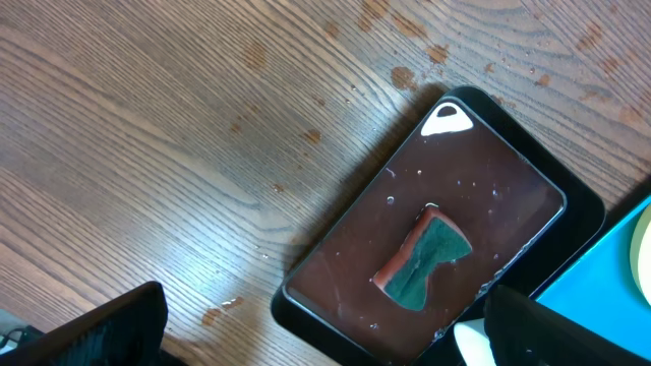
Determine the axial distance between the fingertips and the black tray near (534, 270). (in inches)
6.9
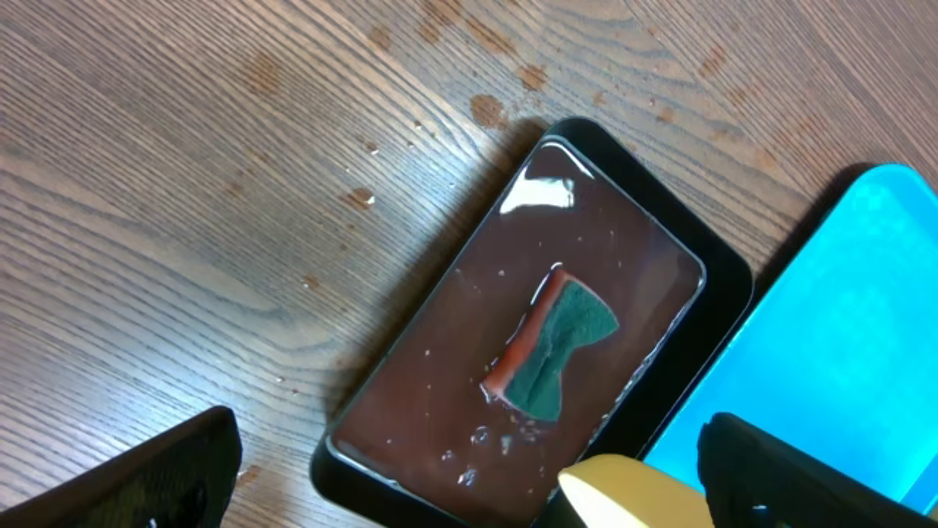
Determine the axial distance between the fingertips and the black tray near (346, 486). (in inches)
5.6
